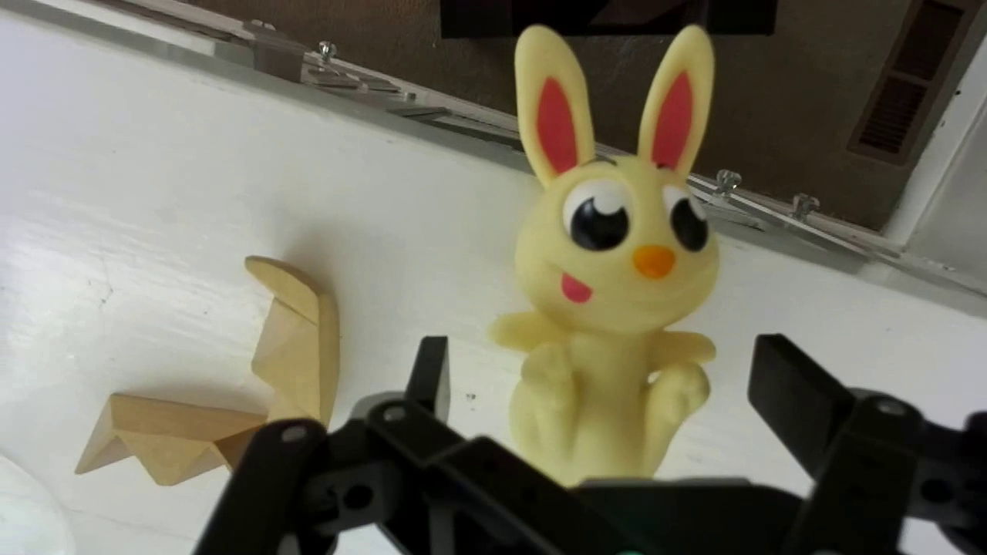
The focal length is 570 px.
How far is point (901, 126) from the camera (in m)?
1.169
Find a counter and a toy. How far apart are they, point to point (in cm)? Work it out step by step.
Counter: pixel (153, 192), depth ≈ 18.6 cm
Toy: pixel (617, 270), depth ≈ 13.8 cm
Difference across the image ≈ 14.5 cm
Depth difference = 18.6 − 13.8 = 4.8 cm
Straight-line distance = √(difference across the image² + depth difference²) = √(14.5² + 4.8²) = 15.3 cm
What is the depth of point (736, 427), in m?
0.207
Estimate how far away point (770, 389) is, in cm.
15.0
